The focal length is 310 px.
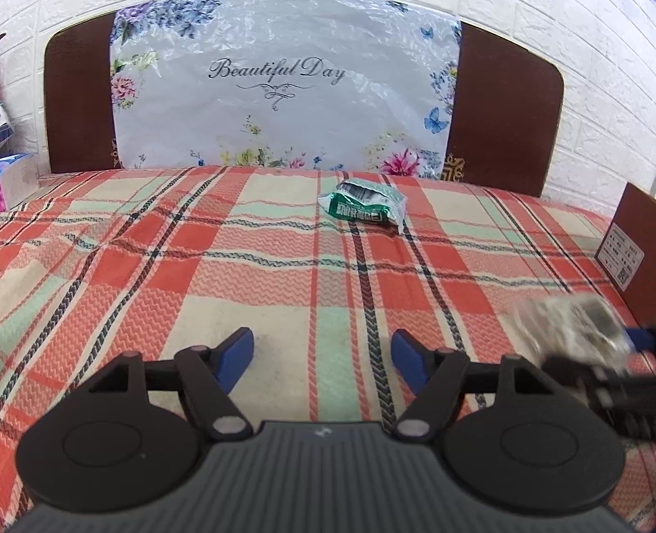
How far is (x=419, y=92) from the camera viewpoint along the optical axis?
1.106ft

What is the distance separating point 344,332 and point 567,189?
21.87 inches

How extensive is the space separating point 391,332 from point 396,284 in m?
0.043

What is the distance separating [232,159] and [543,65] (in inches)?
18.90

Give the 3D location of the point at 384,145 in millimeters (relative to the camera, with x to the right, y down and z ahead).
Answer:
(73, -156, 376)

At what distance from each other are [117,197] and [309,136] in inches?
9.36

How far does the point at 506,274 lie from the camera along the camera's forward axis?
0.222 m

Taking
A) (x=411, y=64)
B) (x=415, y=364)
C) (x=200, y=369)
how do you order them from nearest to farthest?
(x=200, y=369) < (x=415, y=364) < (x=411, y=64)

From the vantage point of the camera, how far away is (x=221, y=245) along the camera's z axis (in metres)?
0.209

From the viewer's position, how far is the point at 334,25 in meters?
0.286

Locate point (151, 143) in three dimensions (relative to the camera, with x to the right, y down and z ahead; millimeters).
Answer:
(-238, -167, 349)

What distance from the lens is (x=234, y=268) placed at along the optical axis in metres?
0.190

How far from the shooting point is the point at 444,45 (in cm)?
30.1

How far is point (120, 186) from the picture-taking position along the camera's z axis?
0.288m

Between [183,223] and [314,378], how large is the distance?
0.165 metres

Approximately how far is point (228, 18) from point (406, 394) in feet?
1.344

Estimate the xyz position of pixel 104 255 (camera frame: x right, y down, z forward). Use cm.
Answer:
(-15.9, -0.7, 18.0)

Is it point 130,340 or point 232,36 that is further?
point 232,36

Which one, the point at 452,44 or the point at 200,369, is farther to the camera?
the point at 452,44

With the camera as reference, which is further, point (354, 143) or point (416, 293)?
point (354, 143)

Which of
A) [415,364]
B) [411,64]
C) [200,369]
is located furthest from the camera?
[411,64]

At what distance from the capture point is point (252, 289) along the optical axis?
0.582 ft

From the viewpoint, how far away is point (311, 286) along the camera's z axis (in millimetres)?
185
